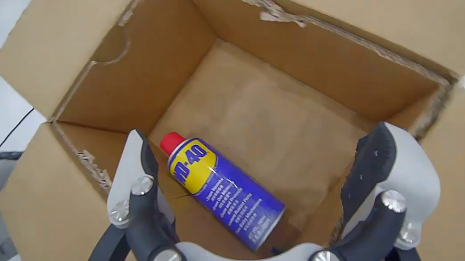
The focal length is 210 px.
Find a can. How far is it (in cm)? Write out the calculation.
Pixel: (227, 190)
Endpoints: (201, 205), (234, 164)
Size in the image = sqrt((234 - 201)^2 + (205 - 164)^2) = 53 px
True size ≈ 6.3 cm
Distance from the camera = focal length * true size / size in the image = 210 * 6.3 / 53 = 25.0 cm
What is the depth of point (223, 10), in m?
0.254
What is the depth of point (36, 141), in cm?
22.3
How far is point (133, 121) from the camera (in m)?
0.329
